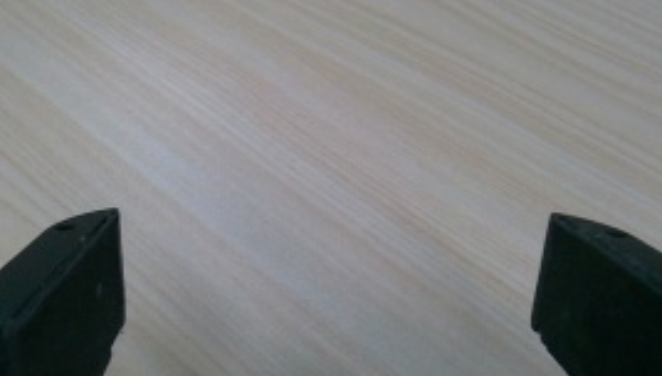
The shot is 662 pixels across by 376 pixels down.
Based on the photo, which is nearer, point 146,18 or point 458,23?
point 146,18

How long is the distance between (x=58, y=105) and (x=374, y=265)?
117 mm

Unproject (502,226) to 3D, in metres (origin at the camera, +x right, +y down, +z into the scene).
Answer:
(0.052, 0.012, 0.171)

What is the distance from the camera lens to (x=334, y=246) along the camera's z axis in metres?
0.158

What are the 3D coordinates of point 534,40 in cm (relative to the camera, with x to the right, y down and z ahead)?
(8.0, -5.8, 22.2)

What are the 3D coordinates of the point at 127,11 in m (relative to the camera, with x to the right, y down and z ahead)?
(-0.079, -0.068, 0.201)

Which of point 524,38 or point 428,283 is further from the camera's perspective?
point 524,38

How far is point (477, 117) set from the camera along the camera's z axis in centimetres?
19.5

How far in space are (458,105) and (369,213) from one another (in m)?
0.059

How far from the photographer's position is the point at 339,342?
5.62 inches

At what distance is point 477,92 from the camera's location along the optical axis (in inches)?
7.94

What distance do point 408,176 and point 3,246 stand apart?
0.405ft

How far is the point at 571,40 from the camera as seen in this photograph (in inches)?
8.86

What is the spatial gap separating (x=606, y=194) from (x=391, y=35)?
0.094 meters

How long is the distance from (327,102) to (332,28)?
39 mm

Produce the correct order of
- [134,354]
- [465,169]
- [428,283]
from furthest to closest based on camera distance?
[465,169], [428,283], [134,354]

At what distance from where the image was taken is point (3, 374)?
0.059 m

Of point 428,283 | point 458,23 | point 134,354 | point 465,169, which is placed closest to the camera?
point 134,354

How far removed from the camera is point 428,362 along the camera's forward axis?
0.143 metres

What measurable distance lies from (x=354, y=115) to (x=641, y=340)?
0.124 meters

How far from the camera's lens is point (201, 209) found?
15.8 cm

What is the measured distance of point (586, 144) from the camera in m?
0.195
